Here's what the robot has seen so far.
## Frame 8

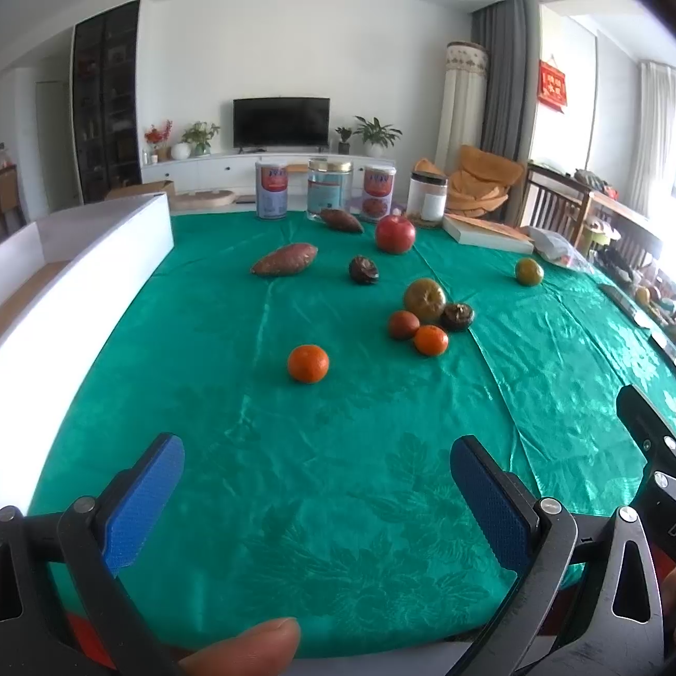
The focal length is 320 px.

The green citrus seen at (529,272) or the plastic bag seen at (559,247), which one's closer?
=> The green citrus.
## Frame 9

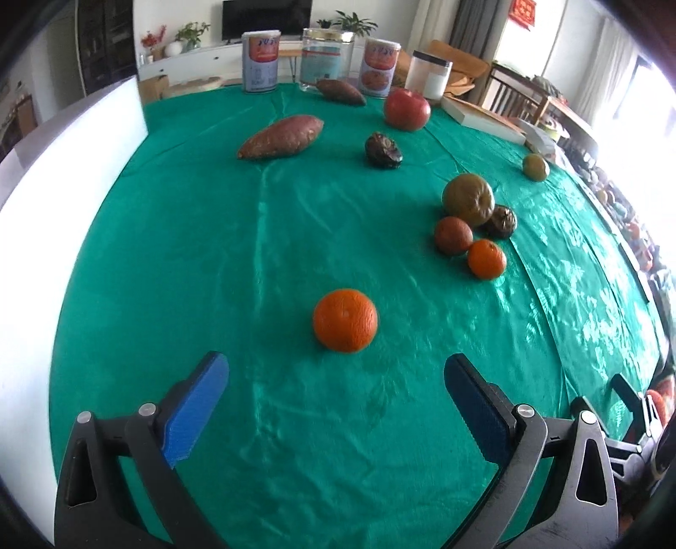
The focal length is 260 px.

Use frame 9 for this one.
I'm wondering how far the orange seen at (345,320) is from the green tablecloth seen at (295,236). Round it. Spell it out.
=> Three inches.
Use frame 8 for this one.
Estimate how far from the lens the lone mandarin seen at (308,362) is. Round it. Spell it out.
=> Eleven inches.
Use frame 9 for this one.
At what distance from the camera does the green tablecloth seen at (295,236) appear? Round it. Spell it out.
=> Seven inches.
